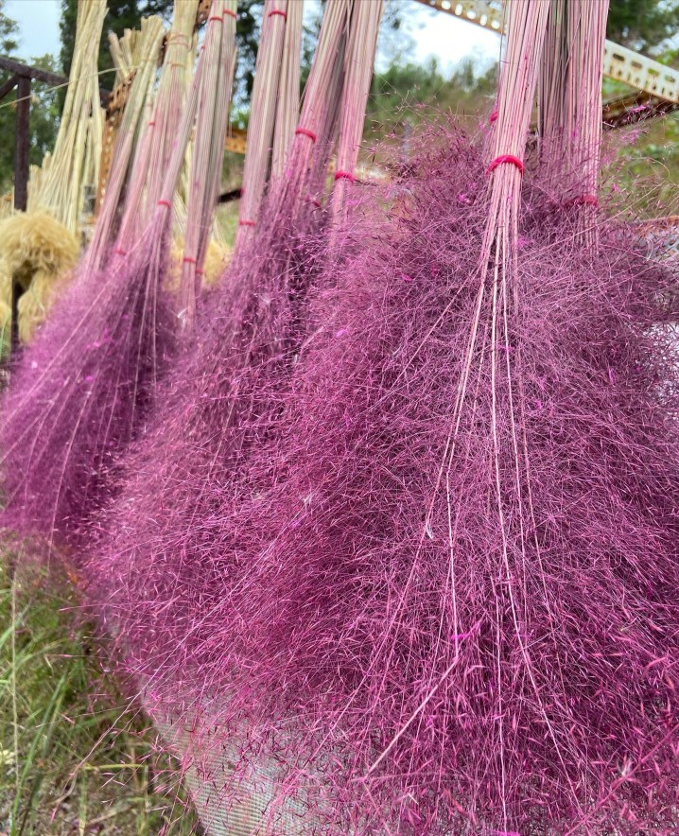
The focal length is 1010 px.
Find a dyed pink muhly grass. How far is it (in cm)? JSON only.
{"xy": [207, 420], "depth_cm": 97.1}
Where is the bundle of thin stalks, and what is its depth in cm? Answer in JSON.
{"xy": [125, 143], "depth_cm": 148.3}
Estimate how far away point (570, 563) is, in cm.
80.4
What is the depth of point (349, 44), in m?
1.054
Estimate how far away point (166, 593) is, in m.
0.926
